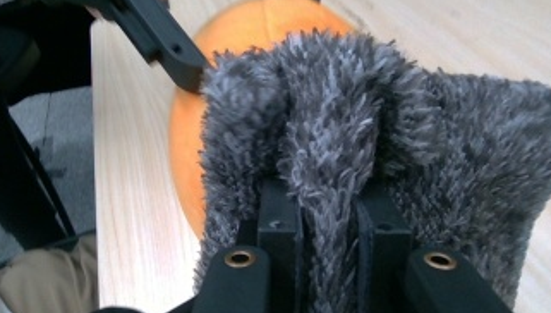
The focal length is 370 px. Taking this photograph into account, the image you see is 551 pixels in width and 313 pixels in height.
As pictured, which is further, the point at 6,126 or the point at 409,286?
the point at 6,126

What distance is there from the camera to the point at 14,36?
34.3 cm

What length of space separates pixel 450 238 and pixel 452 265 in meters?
0.03

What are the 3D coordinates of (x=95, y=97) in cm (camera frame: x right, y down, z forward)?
(-16.9, -5.5, 35.4)

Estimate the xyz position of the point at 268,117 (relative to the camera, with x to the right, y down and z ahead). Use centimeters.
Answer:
(-0.1, -0.8, 8.0)

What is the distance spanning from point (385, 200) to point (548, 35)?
0.33 meters

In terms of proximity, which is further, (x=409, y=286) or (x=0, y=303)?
(x=0, y=303)

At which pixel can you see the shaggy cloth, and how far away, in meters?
(397, 138), 0.085 meters

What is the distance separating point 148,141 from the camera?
301mm

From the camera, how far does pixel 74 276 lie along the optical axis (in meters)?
0.32

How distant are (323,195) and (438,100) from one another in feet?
0.13

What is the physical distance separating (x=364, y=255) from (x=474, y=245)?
0.04m

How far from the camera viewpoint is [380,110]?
0.270 ft

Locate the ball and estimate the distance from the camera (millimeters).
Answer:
[261,24], 135 millimeters

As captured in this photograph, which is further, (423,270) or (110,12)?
(110,12)

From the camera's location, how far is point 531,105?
89 millimetres

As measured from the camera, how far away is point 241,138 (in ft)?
0.27

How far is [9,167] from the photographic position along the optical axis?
411 mm

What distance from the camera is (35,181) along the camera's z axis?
442mm
